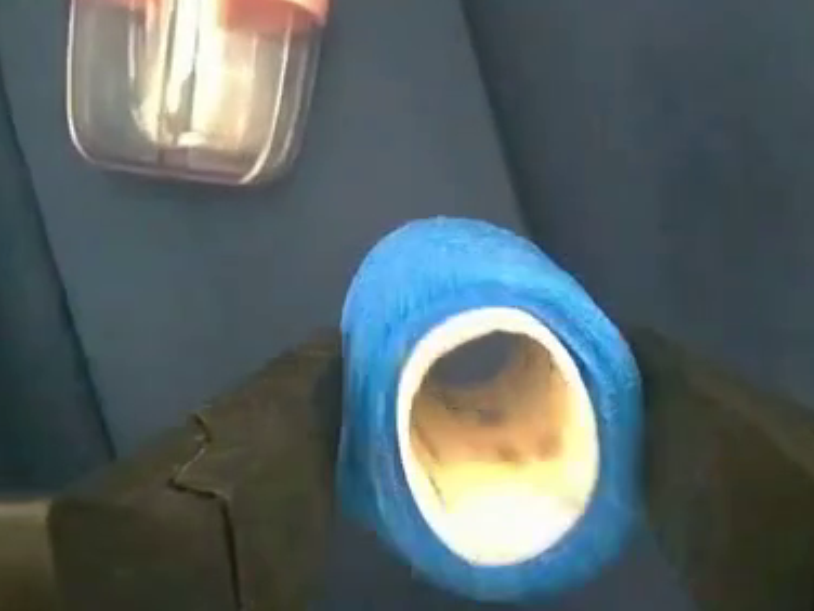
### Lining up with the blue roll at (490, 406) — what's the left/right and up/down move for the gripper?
2 mm to the right / 10 mm down.

